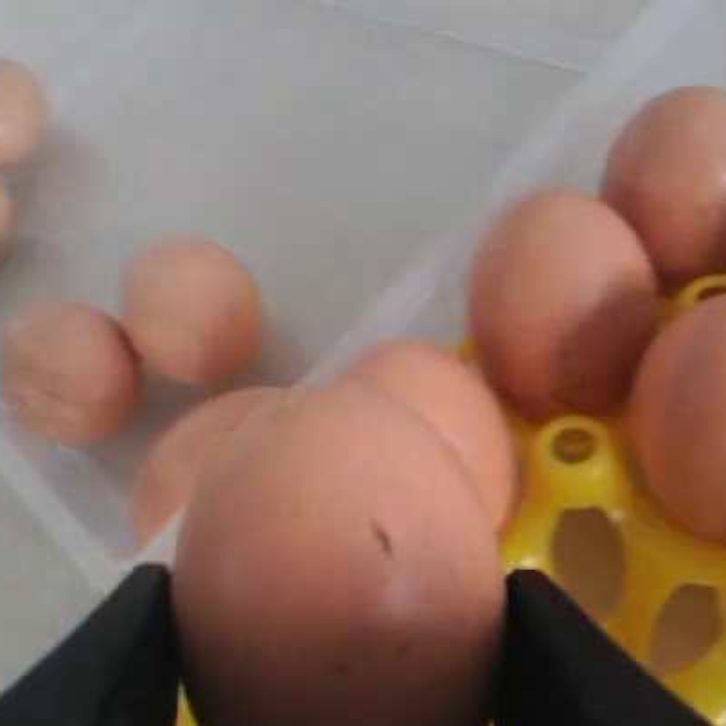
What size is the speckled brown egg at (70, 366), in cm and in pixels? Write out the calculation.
True span ≈ 4.7 cm
Opposite edges: (70, 301), (70, 444)
Span in the image = 444 − 301 = 143 px
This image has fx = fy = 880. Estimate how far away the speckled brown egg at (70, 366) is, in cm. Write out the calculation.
Distance = focal length × true span ÷ span in the image = 880 × 4.7 ÷ 143 = 28.9 cm
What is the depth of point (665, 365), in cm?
17.0
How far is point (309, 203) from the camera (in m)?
0.343
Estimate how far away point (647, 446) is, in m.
0.172
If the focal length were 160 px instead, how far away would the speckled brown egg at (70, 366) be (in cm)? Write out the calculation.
Distance = focal length × true span ÷ span in the image = 160 × 4.7 ÷ 143 = 5.3 cm
